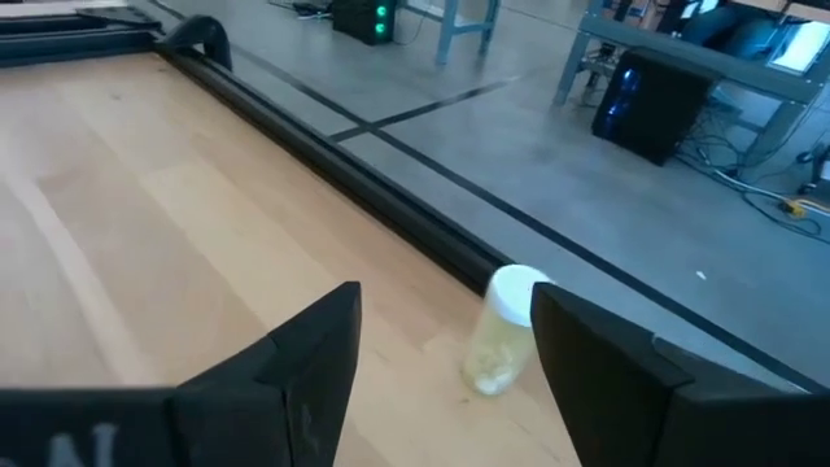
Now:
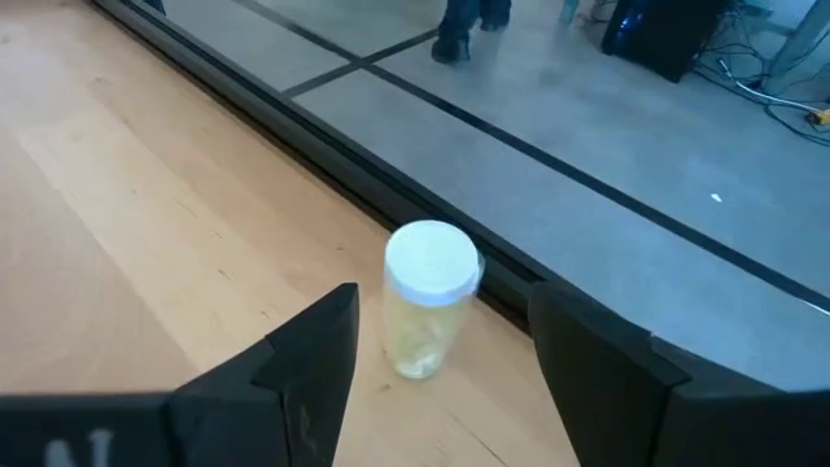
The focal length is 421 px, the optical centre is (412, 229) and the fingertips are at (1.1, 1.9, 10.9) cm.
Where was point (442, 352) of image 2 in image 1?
[514, 373]
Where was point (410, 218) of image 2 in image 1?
[470, 262]
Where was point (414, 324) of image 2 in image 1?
[491, 349]
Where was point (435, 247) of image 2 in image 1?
[525, 279]
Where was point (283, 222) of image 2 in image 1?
[364, 262]
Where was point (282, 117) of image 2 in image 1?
[353, 171]
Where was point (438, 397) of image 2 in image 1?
[508, 411]
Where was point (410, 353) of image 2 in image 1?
[488, 372]
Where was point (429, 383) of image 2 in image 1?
[501, 399]
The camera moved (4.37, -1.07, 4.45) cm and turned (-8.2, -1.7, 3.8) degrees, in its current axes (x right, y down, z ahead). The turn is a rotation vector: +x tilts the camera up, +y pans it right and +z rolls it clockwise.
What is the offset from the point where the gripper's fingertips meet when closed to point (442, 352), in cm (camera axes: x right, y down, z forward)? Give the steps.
In image 1: (514, 373)
Lens distortion: small
Without the rotation = (514, 373) rotated by (8.2, 1.7, -3.8) degrees = (531, 302)
Shift in x = 531 - 442 = 89 px
Pixels from centre = 531 - 412 = 119 px
Depth = (focal length * move right - pixels from centre * move ahead) / shift = (421 * 4.37 - 119 * 4.45) / 89 = (1839.77 - 529.55) / 89 = 1310.22 / 89 = 14.7 cm
Right of the camera = (x - centre x) * depth / focal length = (442 - 412) * 14.7 / 421 = 1.0 cm
Down from the camera = (y - centre y) * depth / focal length = (352 - 229) * 14.7 / 421 = 4.3 cm
From the fingertips = (right, down, depth) - fingertips = (1.0, 4.3, 14.7) - (1.1, 1.9, 10.9) = (-0.1, 2.4, 3.8) cm
If I closed now, would that point be between the fingertips? no
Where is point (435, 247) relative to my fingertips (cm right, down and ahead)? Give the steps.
In image 1: (525, 279)
Lens distortion: small
Without the rotation = (525, 279) rotated by (8.2, 1.7, -3.8) degrees = (539, 211)
Shift in x = 539 - 435 = 104 px
Pixels from centre = 539 - 412 = 127 px
Depth = (focal length * move right - pixels from centre * move ahead) / shift = (421 * 4.37 - 127 * 4.45) / 104 = (1839.77 - 565.15) / 104 = 1274.62 / 104 = 12.3 cm
Right of the camera = (x - centre x) * depth / focal length = (435 - 412) * 12.3 / 421 = 0.7 cm
Down from the camera = (y - centre y) * depth / focal length = (247 - 229) * 12.3 / 421 = 0.5 cm
From the fingertips = (right, down, depth) - fingertips = (0.7, 0.5, 12.3) - (1.1, 1.9, 10.9) = (-0.4, -1.4, 1.4) cm
If I closed now, would that point be between the fingertips? no
